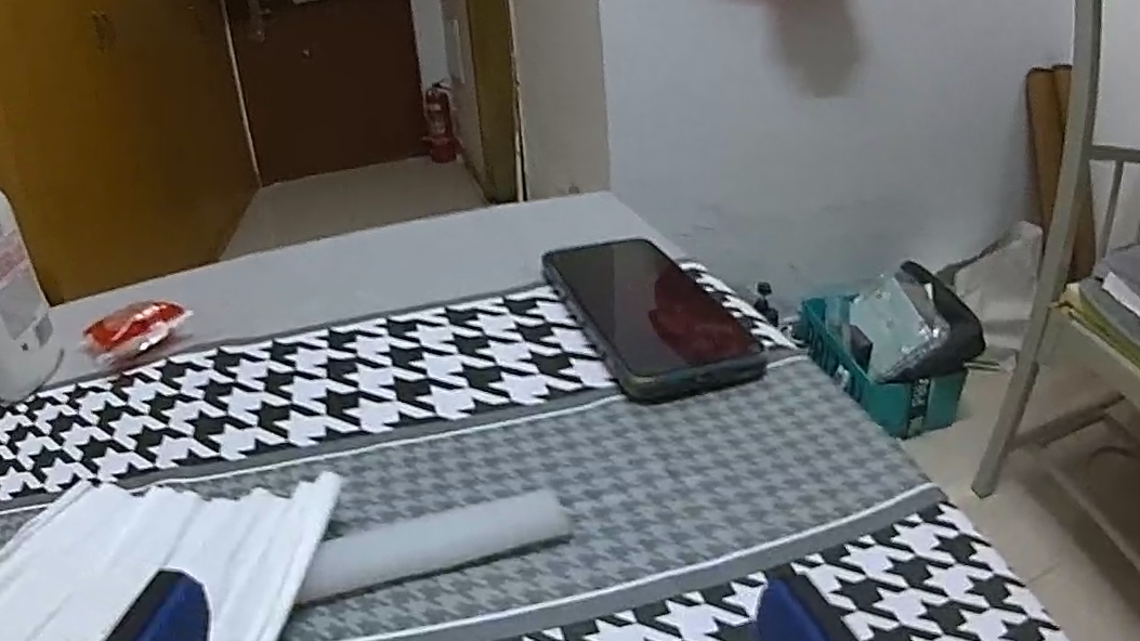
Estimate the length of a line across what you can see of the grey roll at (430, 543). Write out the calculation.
Actual size ≈ 9.6 cm
Edges: (307, 573), (566, 511)
Size in pixels = √((566 - 307)² + (573 - 511)²) = 266 px
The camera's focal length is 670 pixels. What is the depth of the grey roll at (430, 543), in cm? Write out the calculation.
Depth = focal length × actual size / size in pixels = 670 × 9.6 / 266 = 24.2 cm
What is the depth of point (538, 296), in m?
0.404
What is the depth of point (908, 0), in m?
1.133
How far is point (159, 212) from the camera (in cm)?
206.9
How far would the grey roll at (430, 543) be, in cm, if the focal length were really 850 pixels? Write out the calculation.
Depth = focal length × actual size / size in pixels = 850 × 9.6 / 266 = 30.7 cm
